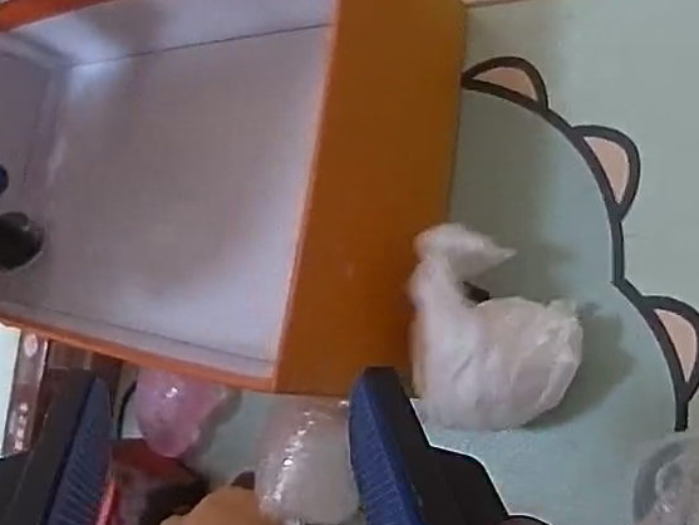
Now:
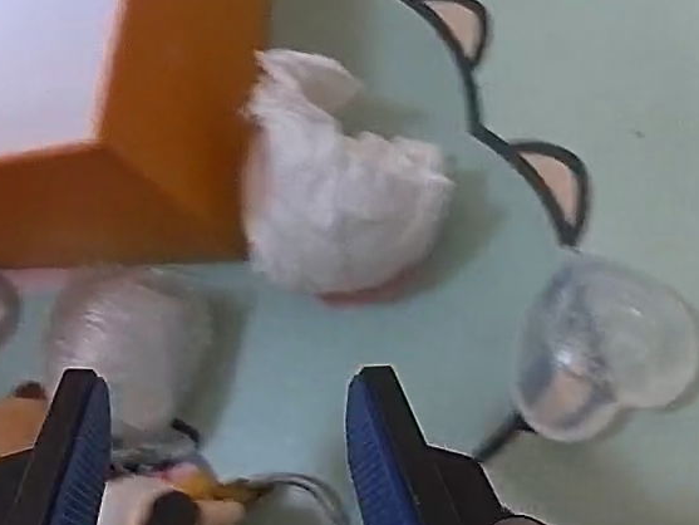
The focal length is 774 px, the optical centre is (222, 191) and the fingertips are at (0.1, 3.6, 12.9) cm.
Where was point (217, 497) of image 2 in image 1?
out of view
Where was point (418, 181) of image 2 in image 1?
[555, 352]
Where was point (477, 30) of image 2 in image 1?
[628, 173]
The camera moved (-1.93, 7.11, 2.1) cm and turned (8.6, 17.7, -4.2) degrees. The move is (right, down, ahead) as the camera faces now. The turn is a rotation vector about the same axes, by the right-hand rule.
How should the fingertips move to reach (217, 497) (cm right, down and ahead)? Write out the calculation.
Same point in image 1: out of view, so can't triangulate
Depth by eye ~ 14.8 cm
Right of the camera ~ -0.1 cm
Down from the camera ~ 6.2 cm
From the fingertips = (right, down, depth) - fingertips = (-0.1, 6.2, 14.8) - (0.1, 3.6, 12.9) = (-0.2, 2.6, 1.9) cm
Between the fingers? no
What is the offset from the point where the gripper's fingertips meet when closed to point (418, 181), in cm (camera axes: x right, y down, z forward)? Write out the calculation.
Same point in image 1: (555, 352)
Lens distortion: significant, but it mostly cancels in the depth
Without the rotation = (555, 352) rotated by (-8.6, -17.7, 4.2) degrees = (290, 476)
Disparity in y = 476 - 181 = 295 px
Pixels from centre = 476 - 191 = 285 px
Depth = (focal length * move down - pixels from centre * move ahead) / disparity = (774 * 7.11 - 285 * 2.1) / 295 = (5503.14 - 598.5) / 295 = 4904.64 / 295 = 16.6 cm
Right of the camera = (x - centre x) * depth / focal length = (418 - 222) * 16.6 / 774 = 4.2 cm
Down from the camera = (y - centre y) * depth / focal length = (181 - 191) * 16.6 / 774 = -0.2 cm
From the fingertips = (right, down, depth) - fingertips = (4.2, -0.2, 16.6) - (0.1, 3.6, 12.9) = (4.1, -3.8, 3.7) cm
Between the fingers? no
